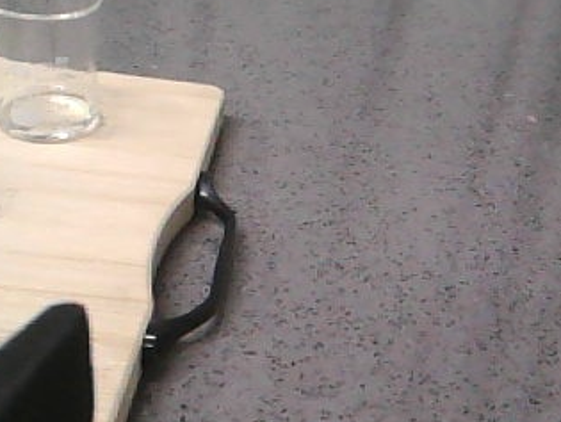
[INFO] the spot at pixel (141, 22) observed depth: 22.5 in
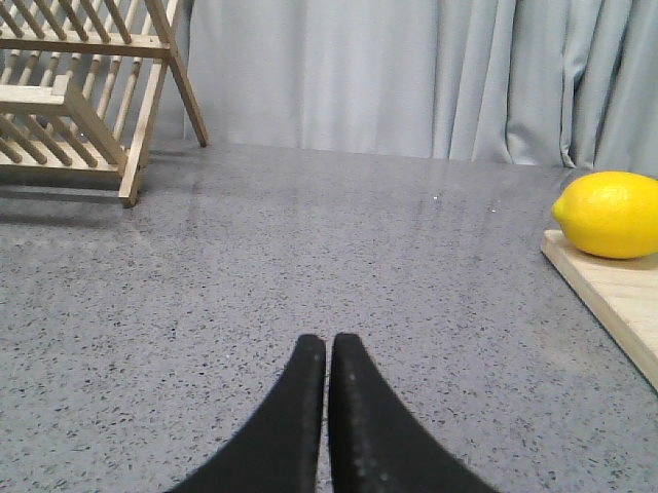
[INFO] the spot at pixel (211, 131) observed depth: 30.1 in
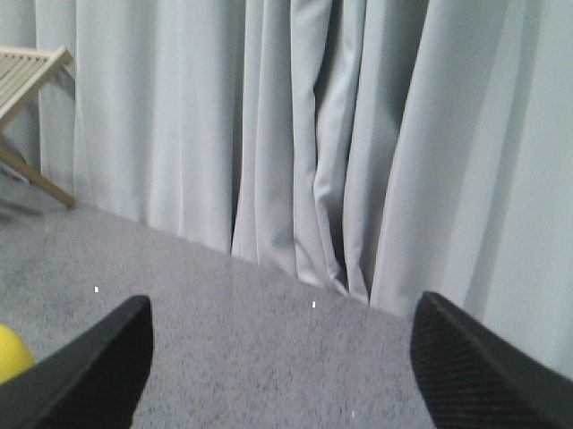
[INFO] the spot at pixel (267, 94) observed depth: 22.2 in
